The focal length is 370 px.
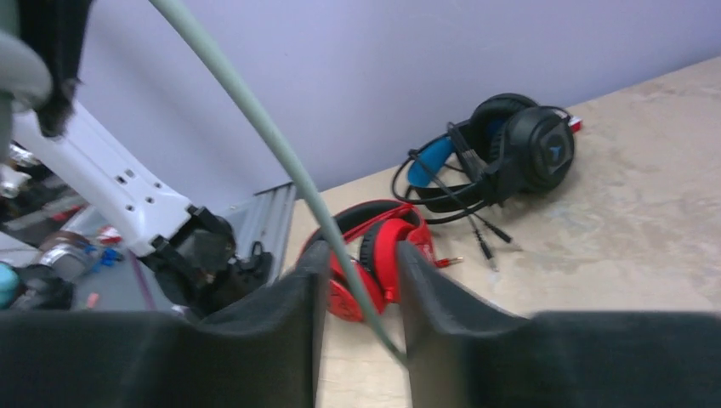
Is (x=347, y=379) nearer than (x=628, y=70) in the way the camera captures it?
Yes

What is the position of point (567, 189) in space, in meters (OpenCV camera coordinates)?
(0.241, -0.024, 0.442)

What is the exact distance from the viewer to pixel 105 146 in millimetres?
354

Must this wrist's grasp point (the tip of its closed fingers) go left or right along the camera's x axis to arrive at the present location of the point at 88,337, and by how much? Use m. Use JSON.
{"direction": "left", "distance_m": 0.023}

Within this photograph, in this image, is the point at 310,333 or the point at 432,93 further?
the point at 432,93

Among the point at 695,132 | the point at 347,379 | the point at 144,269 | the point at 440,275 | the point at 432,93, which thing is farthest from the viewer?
the point at 144,269

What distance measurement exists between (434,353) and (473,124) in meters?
0.45

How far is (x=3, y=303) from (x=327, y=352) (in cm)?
51.8

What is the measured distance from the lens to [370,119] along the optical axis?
625mm

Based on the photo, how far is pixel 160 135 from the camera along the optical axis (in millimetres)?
632

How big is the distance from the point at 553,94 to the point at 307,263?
24.57 inches

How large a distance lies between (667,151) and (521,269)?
24.2 cm

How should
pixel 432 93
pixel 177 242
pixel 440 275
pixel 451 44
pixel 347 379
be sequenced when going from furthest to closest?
pixel 432 93 → pixel 451 44 → pixel 177 242 → pixel 347 379 → pixel 440 275

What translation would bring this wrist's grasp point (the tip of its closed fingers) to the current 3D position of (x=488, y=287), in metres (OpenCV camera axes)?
(0.124, 0.064, 0.224)

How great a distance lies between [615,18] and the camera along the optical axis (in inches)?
21.54

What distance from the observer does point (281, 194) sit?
27.18 inches

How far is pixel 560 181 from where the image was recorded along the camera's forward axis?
0.44 metres

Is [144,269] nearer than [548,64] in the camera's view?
No

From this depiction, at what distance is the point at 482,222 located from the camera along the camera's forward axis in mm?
450

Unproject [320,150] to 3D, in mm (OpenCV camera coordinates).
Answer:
(-83, -107, 657)

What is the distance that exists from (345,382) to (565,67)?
568 millimetres

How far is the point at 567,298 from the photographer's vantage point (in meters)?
0.33

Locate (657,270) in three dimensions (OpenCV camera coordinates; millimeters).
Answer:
(258, 54, 324)

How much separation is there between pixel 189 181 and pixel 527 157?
586 mm

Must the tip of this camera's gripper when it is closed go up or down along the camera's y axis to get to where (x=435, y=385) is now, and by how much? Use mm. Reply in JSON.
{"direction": "down", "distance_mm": 23}

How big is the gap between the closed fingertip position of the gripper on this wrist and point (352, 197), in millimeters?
454

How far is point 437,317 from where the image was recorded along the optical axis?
0.08m
